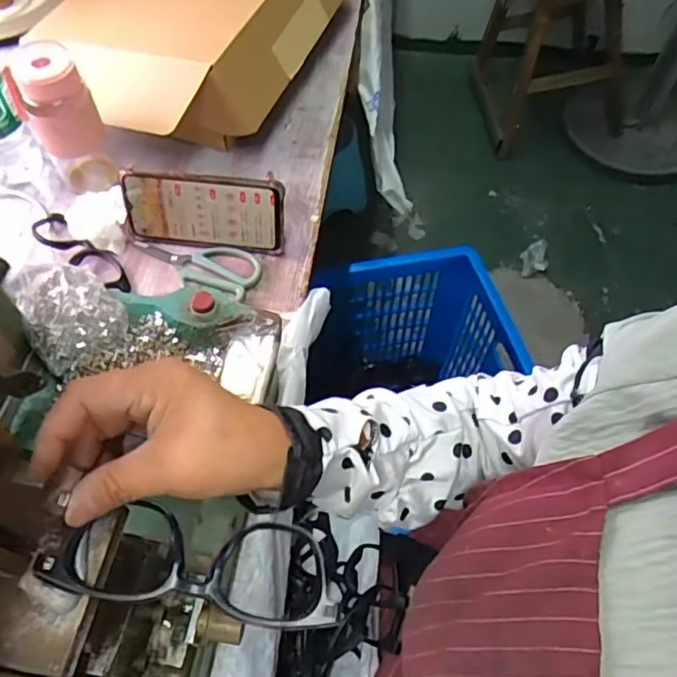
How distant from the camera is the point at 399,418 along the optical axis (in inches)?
13.85

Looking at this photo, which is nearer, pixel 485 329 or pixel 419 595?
pixel 419 595

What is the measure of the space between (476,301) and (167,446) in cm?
90.9

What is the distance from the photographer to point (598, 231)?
5.515 ft

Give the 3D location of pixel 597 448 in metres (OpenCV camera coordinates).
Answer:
(0.129, 0.055, 0.287)

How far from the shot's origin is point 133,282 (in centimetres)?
60.6

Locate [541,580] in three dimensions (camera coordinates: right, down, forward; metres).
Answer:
(0.093, 0.111, 0.263)

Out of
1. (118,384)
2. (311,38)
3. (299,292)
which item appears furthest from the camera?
(311,38)

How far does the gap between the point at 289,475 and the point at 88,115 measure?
502 millimetres

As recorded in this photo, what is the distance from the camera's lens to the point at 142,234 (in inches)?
24.62

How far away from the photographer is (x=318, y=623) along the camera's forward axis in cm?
27.2

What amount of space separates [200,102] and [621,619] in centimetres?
62.4

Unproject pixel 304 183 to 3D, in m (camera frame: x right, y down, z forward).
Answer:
(-0.041, -0.186, 0.691)

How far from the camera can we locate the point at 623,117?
5.822ft

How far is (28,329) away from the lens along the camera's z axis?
1.497 feet

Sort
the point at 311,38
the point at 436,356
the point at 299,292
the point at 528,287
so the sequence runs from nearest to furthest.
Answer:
the point at 299,292
the point at 311,38
the point at 436,356
the point at 528,287

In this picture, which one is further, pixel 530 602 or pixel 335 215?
pixel 335 215

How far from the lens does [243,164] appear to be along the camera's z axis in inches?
27.89

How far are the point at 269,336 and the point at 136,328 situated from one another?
114 mm

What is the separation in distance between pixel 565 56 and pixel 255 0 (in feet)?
4.986

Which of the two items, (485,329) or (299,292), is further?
(485,329)

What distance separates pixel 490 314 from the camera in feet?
3.399
